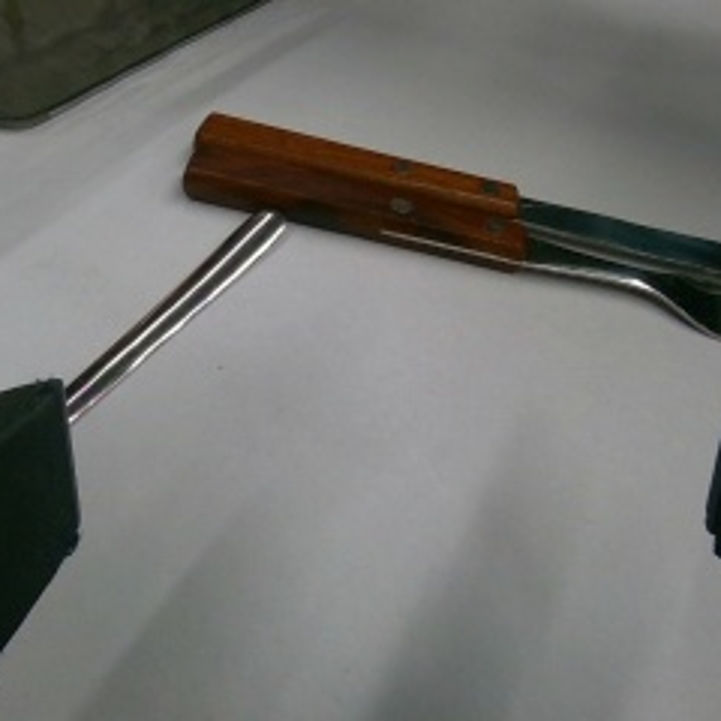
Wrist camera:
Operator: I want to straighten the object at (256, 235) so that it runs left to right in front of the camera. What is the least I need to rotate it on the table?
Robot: roughly 62 deg
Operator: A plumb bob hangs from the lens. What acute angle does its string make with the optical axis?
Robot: roughly 40 deg
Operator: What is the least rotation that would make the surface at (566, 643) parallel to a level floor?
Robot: roughly 0 deg
